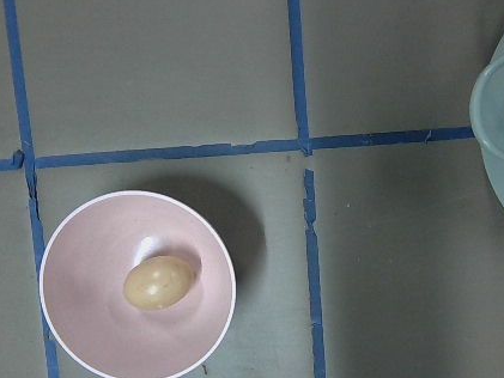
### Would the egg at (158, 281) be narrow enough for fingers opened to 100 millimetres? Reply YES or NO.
YES

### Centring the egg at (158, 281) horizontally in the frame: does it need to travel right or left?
Right

